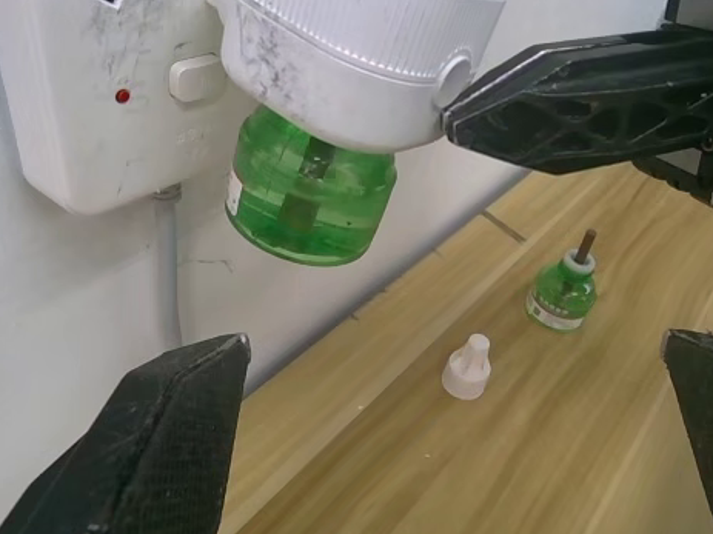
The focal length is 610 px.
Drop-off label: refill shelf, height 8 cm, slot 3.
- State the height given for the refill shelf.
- The refill shelf height is 8 cm.
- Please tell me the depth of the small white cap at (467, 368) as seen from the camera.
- Approximately 13.3 inches.
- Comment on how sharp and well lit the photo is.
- The scene is evenly and adequately lit, though the image is a little soft.
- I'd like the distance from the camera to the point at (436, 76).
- Approximately 4.5 inches.
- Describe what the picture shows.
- A white device holding a green liquid bottle is near a white wall-mounted box with a switch, with black gripper fingers around the view and a small green bottle and a white cap on the surface below.
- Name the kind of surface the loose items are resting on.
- A light brown wood-grain surface
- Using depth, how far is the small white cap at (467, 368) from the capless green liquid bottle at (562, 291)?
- Approximately 3.7 inches.
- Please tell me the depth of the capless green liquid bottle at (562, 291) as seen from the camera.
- Approximately 15.0 inches.
